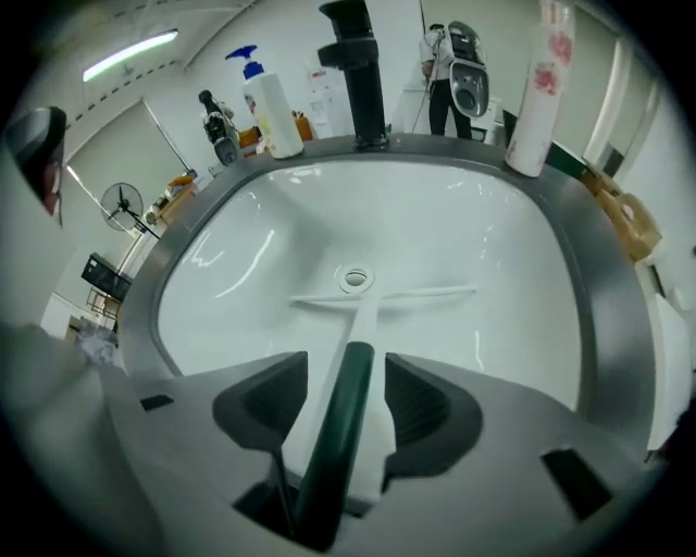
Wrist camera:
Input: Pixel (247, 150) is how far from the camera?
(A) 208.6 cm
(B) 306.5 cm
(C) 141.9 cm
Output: A
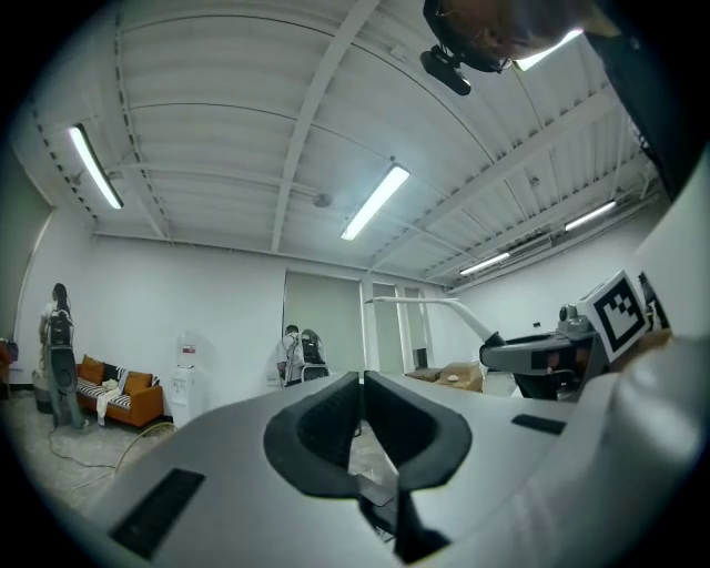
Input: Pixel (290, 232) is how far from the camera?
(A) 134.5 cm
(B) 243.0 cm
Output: B
